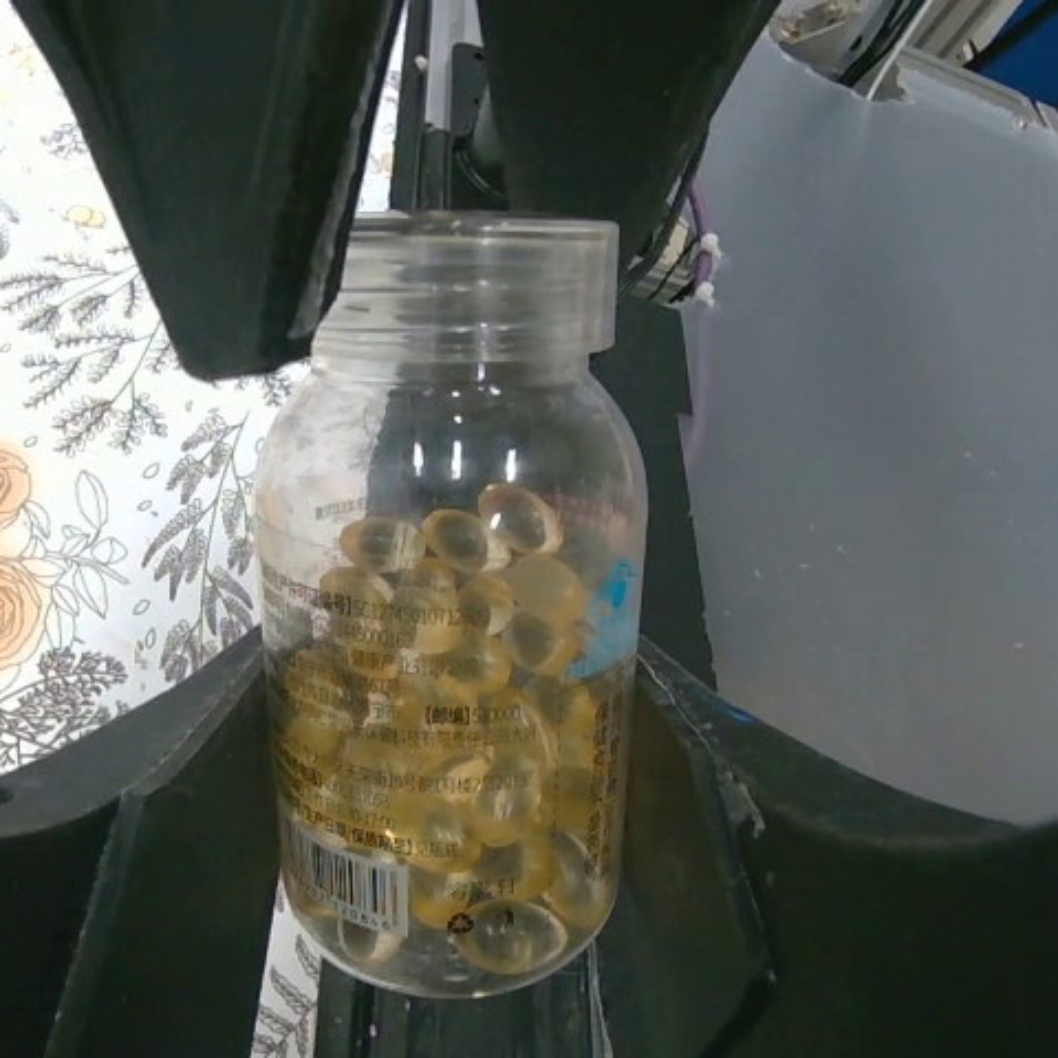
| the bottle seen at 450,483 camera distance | 9cm |
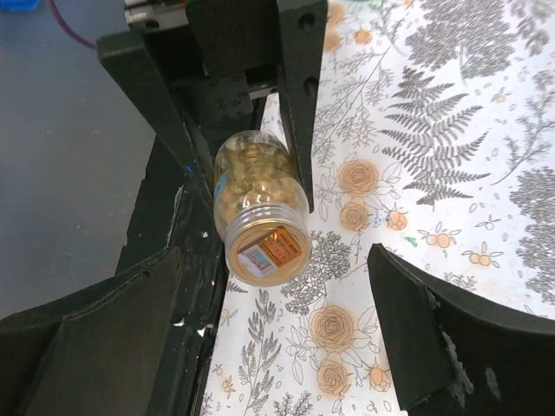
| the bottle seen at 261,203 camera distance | 16cm |
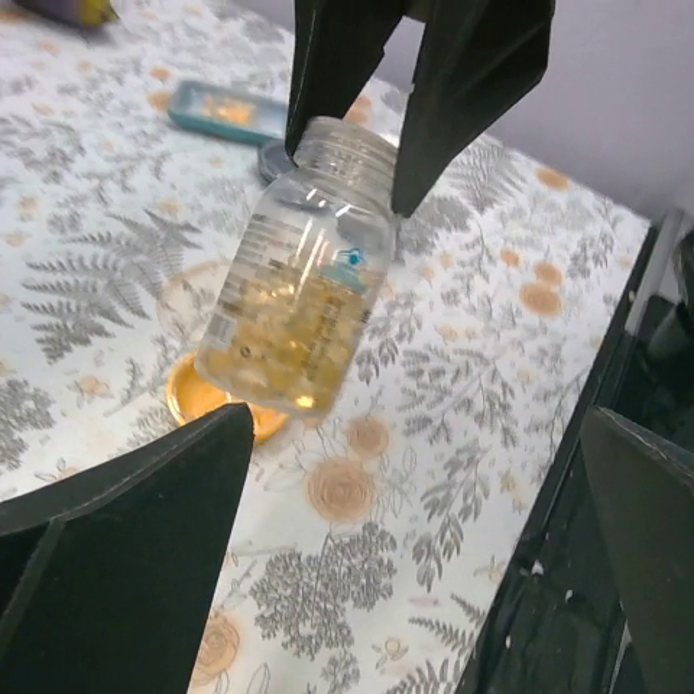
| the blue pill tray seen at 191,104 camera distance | 53cm |
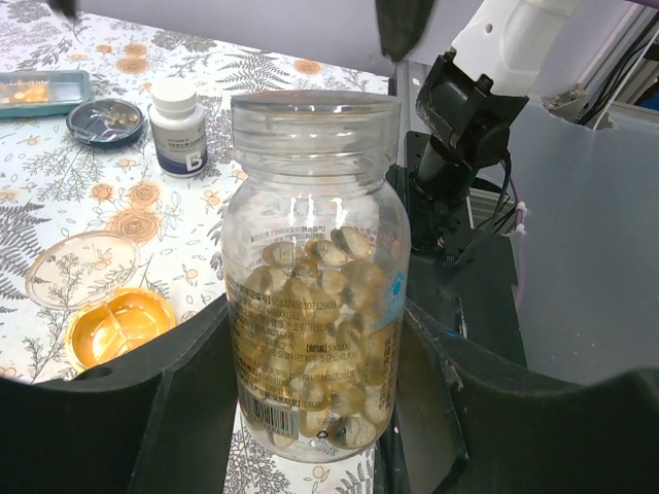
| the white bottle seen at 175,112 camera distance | 36cm |
